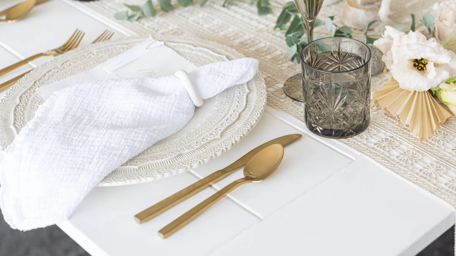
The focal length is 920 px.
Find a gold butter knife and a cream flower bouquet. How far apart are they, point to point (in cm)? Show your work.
Gold butter knife: at (208, 180), depth ≈ 95.2 cm
Cream flower bouquet: at (425, 74), depth ≈ 102.7 cm
Difference across the image ≈ 26.0 cm
Depth difference = 102.7 - 95.2 = 7.5 cm
Straight-line distance = sqrt(difference across the image^2 + depth difference^2) = sqrt(26.0^2 + 7.5^2) = 27.1 cm
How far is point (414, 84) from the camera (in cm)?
101.9
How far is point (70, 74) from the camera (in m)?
1.11
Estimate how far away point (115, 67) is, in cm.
112.7
